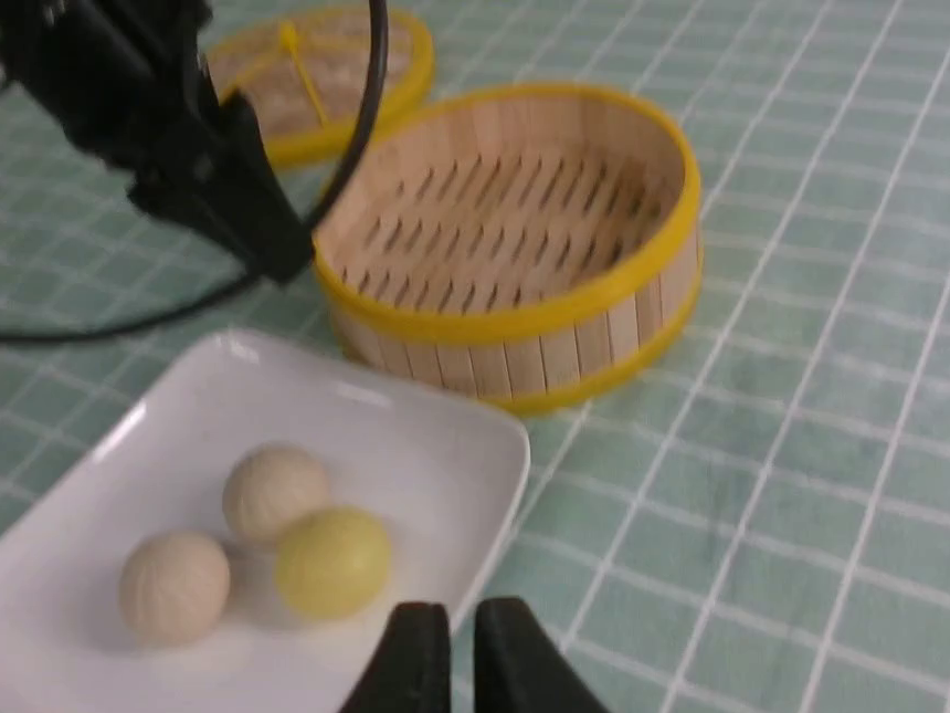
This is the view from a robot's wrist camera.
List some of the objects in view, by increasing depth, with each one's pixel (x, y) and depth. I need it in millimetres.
- yellow-green round fruit: [331, 563]; 445 mm
- round bamboo basket: [520, 249]; 604 mm

